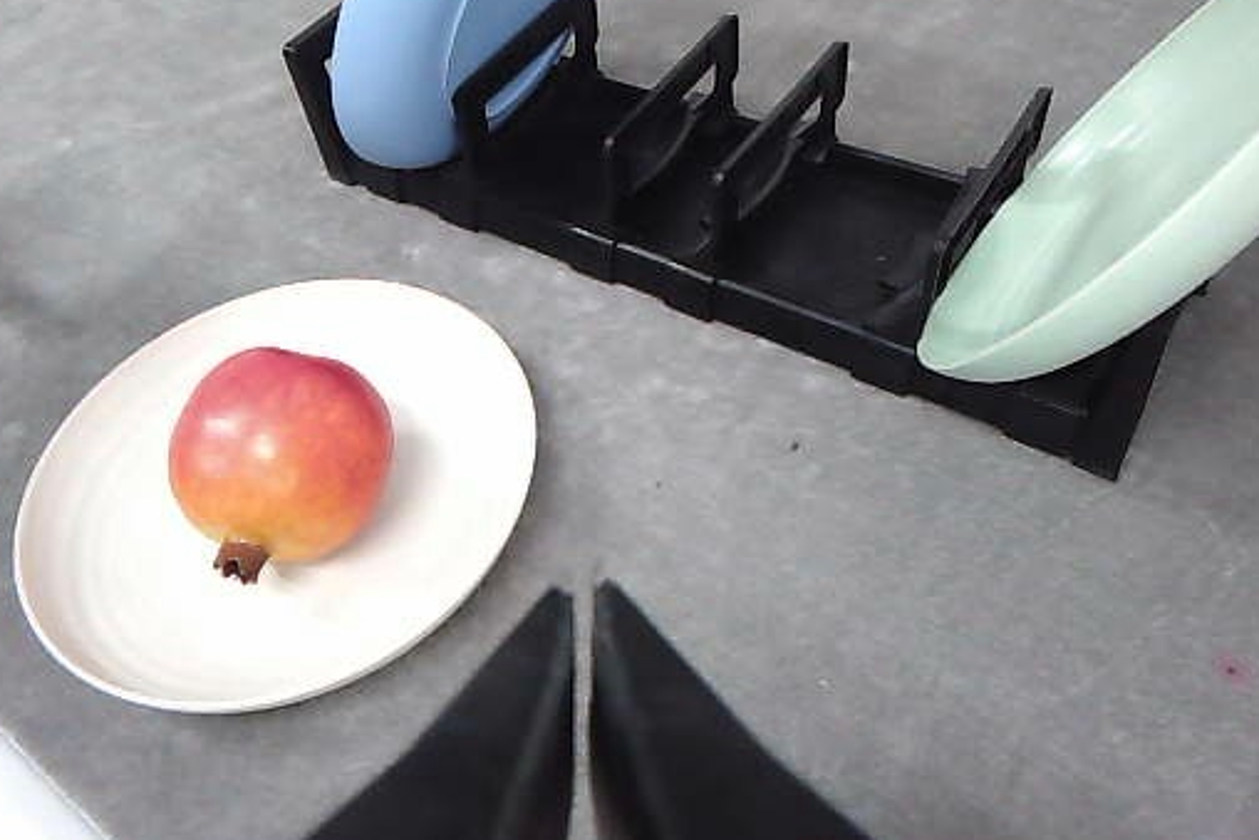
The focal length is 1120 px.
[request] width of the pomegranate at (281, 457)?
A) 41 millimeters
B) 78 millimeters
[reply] B) 78 millimeters
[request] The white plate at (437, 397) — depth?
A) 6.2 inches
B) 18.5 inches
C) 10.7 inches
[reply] B) 18.5 inches
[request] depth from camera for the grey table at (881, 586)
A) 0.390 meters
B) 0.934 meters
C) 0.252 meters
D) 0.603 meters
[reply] A) 0.390 meters
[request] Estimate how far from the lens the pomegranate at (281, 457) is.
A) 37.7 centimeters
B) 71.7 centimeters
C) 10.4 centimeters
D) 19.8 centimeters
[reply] A) 37.7 centimeters
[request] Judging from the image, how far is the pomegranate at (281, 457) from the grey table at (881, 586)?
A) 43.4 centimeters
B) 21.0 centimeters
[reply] B) 21.0 centimeters
